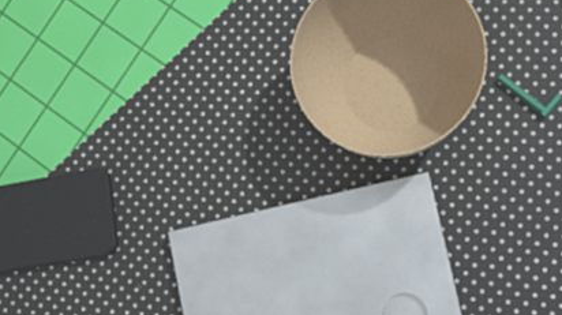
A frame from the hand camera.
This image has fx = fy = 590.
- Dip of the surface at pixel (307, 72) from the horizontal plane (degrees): 70
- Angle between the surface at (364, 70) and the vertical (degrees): 90
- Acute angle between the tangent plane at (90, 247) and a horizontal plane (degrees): 0
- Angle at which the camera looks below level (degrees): 74
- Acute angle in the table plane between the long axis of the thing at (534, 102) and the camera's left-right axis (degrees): 41
